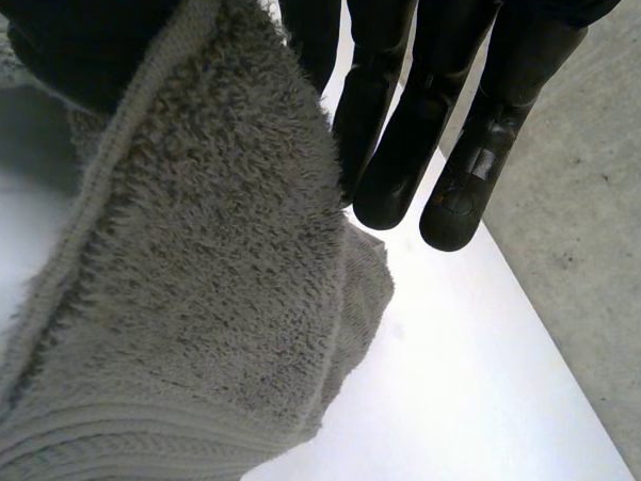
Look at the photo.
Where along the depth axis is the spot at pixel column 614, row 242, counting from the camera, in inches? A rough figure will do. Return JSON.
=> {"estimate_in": 22}
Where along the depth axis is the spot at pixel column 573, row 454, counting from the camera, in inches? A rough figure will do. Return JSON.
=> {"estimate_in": 19}
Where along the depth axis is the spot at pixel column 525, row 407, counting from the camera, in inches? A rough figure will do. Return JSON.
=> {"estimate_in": 19}
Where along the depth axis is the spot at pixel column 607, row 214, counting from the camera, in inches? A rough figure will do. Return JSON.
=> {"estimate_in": 22}
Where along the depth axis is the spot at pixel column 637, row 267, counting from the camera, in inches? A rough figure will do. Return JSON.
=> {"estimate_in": 21}
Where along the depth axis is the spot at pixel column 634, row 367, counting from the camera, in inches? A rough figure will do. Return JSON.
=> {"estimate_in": 22}
